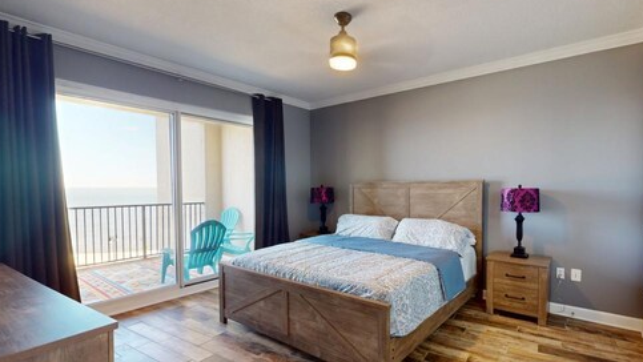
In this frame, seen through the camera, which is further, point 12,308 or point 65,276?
point 65,276

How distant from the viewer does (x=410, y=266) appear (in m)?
2.42

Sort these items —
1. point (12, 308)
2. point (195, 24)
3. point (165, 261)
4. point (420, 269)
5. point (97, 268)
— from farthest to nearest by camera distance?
point (97, 268) → point (165, 261) → point (195, 24) → point (420, 269) → point (12, 308)

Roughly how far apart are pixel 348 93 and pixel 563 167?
289cm

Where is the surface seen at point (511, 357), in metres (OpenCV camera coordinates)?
(1.45, 1.34, 2.15)

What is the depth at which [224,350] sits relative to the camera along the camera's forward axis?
2.57 m

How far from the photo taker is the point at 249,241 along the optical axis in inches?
213

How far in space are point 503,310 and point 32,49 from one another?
473cm

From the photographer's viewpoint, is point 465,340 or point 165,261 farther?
point 165,261

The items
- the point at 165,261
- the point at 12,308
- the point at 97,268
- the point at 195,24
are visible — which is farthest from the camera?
the point at 97,268

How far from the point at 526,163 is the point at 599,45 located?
3.87 ft

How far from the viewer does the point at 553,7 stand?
2219mm

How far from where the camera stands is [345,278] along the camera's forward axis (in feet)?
7.29

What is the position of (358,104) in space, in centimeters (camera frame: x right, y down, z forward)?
(58, -109, 461)

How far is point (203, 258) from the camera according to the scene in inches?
165

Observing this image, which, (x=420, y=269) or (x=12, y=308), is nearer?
(x=12, y=308)

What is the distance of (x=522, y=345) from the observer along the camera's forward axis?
230 cm

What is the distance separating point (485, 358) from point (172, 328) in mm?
2707

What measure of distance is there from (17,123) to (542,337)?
462 cm

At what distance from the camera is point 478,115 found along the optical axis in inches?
133

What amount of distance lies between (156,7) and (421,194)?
121 inches

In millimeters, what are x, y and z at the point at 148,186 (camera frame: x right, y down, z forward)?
(-2487, 117, 5078)

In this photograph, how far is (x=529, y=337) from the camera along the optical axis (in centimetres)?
241
